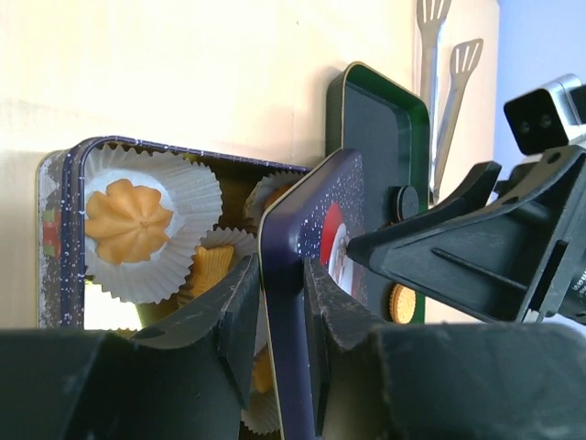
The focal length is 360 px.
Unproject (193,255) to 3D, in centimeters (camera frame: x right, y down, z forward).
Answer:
(-4.6, 1.3, 16.0)

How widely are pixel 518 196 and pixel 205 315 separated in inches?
6.45

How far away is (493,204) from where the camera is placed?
0.603 ft

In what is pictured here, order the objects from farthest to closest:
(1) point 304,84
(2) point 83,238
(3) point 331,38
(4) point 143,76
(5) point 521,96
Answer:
1. (3) point 331,38
2. (1) point 304,84
3. (5) point 521,96
4. (4) point 143,76
5. (2) point 83,238

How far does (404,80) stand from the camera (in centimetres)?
41.1

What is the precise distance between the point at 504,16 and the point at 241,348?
2.983ft

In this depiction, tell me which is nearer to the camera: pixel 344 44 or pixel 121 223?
pixel 121 223

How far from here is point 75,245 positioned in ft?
0.354

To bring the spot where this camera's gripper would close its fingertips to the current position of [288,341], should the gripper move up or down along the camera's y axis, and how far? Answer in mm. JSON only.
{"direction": "down", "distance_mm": 31}

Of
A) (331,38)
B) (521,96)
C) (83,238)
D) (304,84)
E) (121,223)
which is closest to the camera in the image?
(83,238)

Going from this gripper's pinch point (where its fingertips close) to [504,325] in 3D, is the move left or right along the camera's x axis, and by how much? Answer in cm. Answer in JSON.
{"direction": "right", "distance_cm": 2.6}

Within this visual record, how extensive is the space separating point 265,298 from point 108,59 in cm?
13.9

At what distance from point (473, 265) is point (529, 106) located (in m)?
0.125

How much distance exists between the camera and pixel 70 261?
0.110 metres

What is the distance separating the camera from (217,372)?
0.241 ft

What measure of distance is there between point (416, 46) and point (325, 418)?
1.524 feet

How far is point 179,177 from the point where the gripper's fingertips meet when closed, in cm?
6.0

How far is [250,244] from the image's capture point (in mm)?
185

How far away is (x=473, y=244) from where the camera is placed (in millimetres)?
182

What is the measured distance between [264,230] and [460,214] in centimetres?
14.9

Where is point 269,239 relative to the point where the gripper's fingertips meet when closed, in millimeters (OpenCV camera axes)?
(-4, -11, -12)

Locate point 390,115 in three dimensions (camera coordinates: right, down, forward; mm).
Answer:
(103, -119, 389)

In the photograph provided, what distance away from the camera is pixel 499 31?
0.732 metres

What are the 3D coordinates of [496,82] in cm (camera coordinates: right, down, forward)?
(41.1, -29.0, 72.4)

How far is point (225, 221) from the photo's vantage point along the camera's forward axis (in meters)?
0.205

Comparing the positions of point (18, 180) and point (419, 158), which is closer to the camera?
point (18, 180)

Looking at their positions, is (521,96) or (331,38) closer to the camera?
(521,96)
